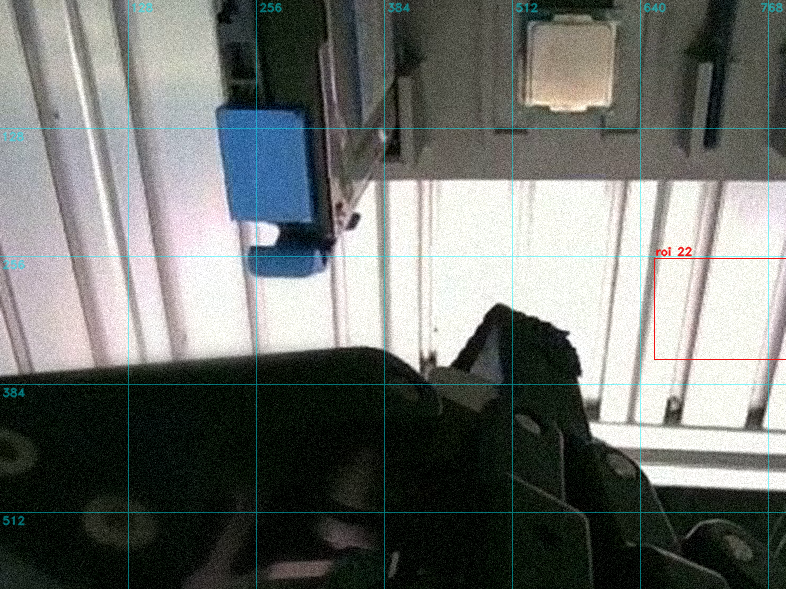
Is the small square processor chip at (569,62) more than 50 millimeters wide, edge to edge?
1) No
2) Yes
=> 1) No
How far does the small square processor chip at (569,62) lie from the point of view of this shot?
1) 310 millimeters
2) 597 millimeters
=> 1) 310 millimeters
